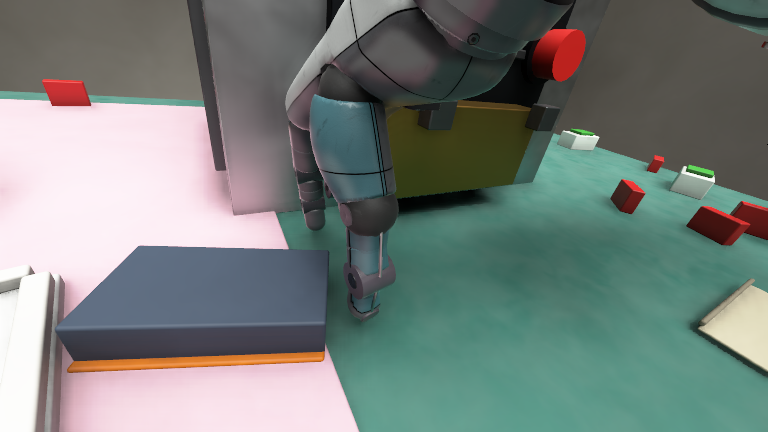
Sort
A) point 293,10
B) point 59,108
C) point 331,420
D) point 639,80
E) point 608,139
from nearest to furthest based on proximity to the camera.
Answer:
point 331,420 < point 293,10 < point 59,108 < point 639,80 < point 608,139

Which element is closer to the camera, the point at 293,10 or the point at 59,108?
the point at 293,10

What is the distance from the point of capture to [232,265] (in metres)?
0.19

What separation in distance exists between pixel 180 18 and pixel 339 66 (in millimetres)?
2077

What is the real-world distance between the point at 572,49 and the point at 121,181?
1.724 feet

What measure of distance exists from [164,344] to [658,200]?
2.391 feet

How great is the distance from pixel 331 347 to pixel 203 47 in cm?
25.7

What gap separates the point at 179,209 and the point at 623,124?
2.56 m

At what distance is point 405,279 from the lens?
248 millimetres

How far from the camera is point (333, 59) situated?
0.410 ft

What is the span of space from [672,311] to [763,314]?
0.292 feet

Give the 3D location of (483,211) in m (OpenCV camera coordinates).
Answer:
(0.134, -0.006, 0.385)

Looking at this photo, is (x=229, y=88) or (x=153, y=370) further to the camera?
(x=229, y=88)

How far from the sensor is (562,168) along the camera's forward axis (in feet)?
2.04

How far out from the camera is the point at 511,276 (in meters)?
0.27

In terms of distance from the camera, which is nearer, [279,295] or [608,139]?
[279,295]

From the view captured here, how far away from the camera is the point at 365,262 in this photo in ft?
0.51

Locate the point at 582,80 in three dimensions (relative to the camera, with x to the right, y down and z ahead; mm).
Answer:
(1479, -1010, 2133)

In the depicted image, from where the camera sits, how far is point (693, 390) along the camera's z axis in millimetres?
192

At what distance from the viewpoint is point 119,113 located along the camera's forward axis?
1.707ft

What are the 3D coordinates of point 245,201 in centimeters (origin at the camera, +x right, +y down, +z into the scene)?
(-13.9, -1.5, 28.7)

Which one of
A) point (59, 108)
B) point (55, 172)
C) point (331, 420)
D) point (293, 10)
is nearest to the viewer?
point (331, 420)

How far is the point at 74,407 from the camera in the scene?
0.13 meters
